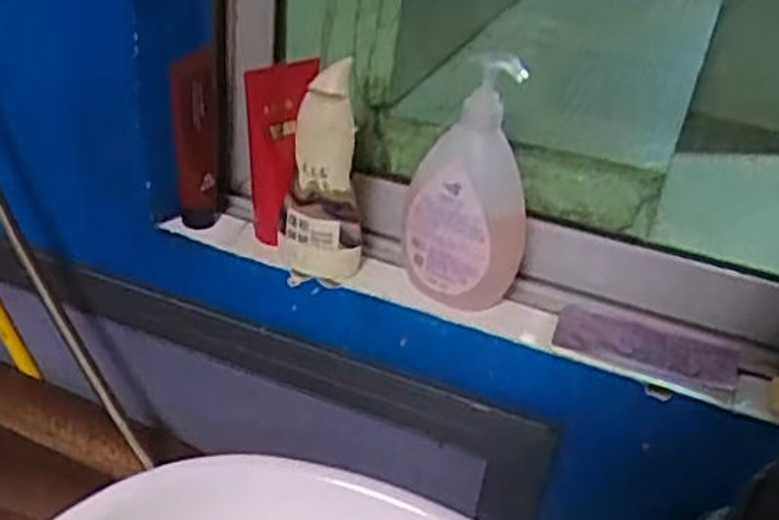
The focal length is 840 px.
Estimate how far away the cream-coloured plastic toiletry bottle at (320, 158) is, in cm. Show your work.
Endpoints: (335, 63), (333, 287)
Actual size ≈ 18.6 cm
Apparent size = √((335 − 333)² + (287 − 63)²) = 224 px
Distance = focal length × actual size / apparent size = 840 × 18.6 / 224 = 69.8 cm
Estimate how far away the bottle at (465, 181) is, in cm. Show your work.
Endpoints: (484, 54), (481, 311)
Actual size ≈ 20.5 cm
Apparent size = √((484 − 481)² + (311 − 54)²) = 257 px
Distance = focal length × actual size / apparent size = 840 × 20.5 / 257 = 67.0 cm
